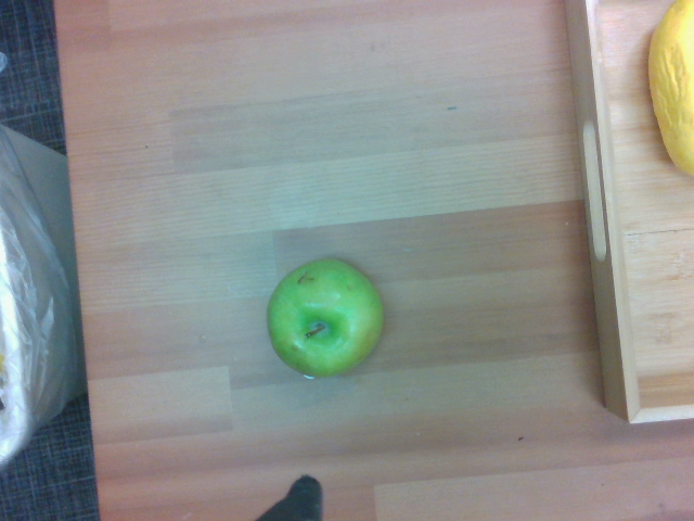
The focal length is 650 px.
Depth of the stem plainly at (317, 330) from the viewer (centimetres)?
35.9
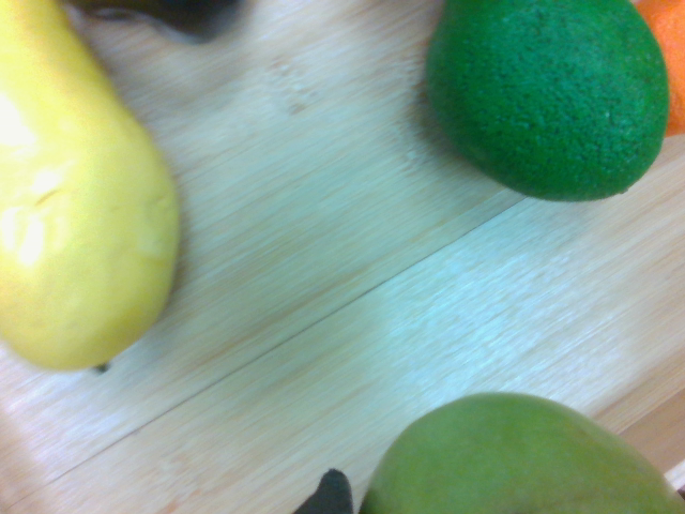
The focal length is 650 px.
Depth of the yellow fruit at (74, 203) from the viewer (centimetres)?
15.7
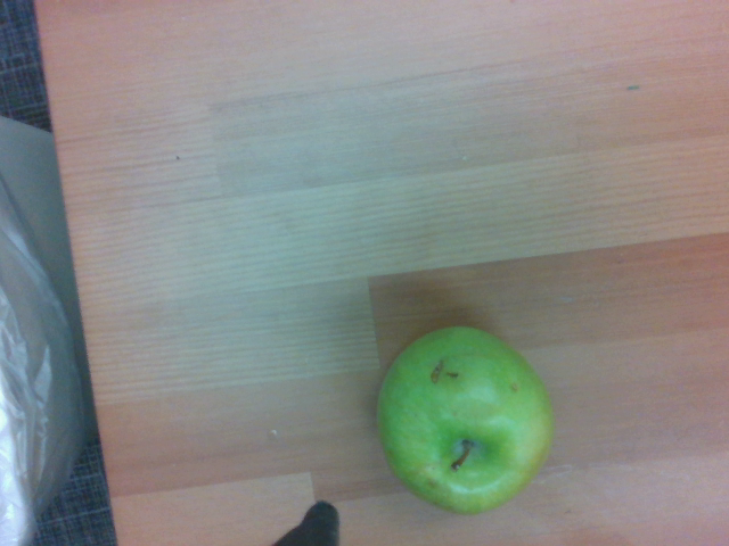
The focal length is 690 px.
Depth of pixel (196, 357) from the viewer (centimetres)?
29.8
